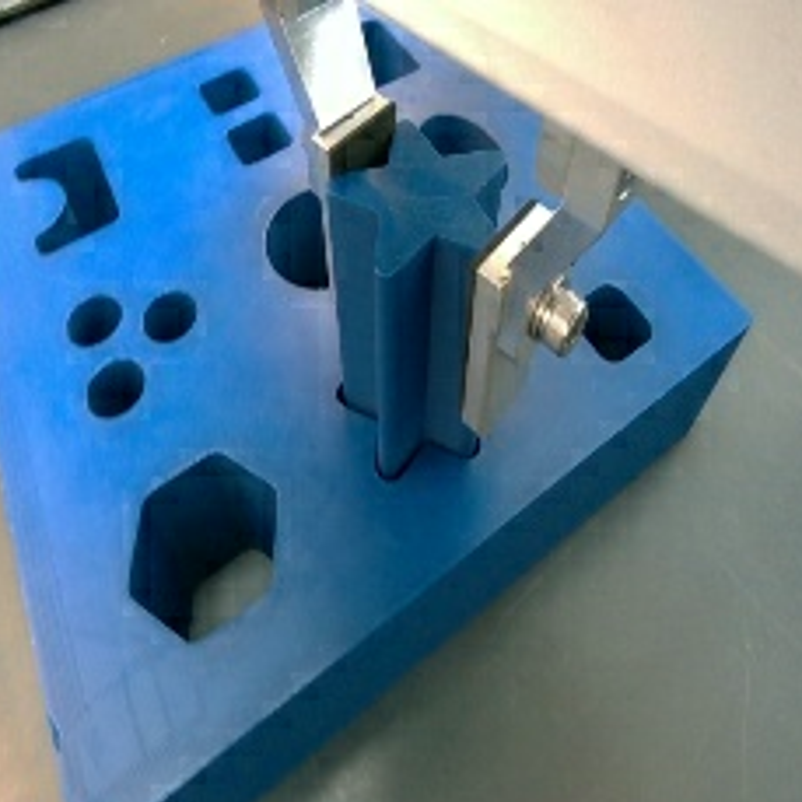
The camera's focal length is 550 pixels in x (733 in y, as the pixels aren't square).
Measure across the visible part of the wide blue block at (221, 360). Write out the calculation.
Actual size ≈ 23.7 cm
Opposite edges: (22, 126), (449, 627)
Size in pixels = √((449 - 22)² + (627 - 126)²) = 658 px
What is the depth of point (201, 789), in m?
0.136
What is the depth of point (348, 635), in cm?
14.2
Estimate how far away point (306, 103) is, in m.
0.120
